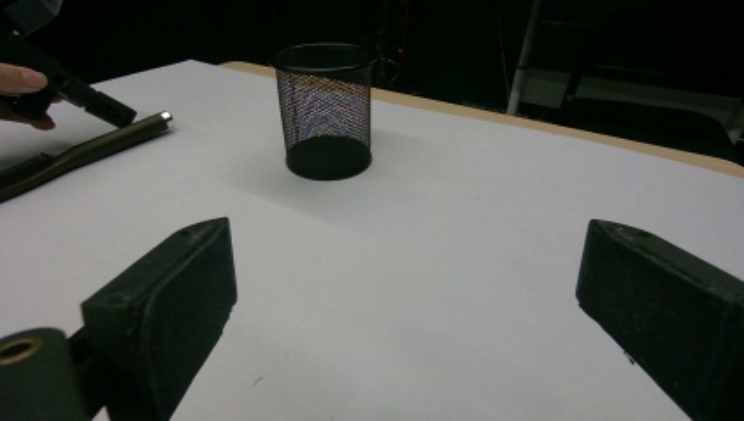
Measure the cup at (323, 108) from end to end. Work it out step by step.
Physical span ≈ 12.6 cm
Edge pixels: (323, 44), (323, 179)
Span in the image = 179 − 44 = 135 px
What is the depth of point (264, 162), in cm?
36.9
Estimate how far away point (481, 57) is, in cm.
181.2
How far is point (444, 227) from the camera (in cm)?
28.9
